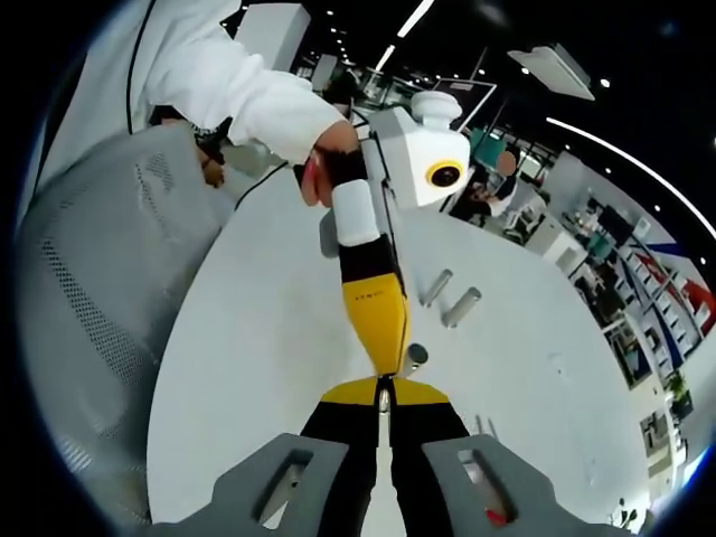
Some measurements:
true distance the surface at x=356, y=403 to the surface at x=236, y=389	140 mm
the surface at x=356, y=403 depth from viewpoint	84 mm
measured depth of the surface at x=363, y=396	90 mm
